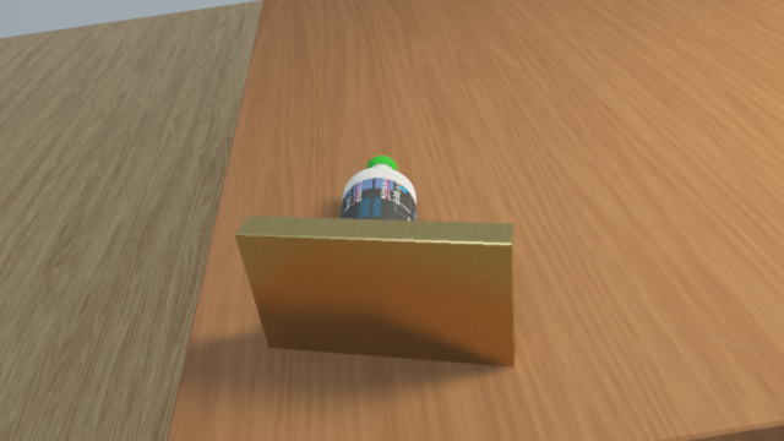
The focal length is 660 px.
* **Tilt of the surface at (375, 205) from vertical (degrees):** 85°
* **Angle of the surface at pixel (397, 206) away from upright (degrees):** 52°
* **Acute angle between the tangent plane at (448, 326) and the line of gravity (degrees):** 0°
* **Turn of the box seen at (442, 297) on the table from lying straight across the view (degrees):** 12°
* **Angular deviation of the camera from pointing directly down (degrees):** 56°
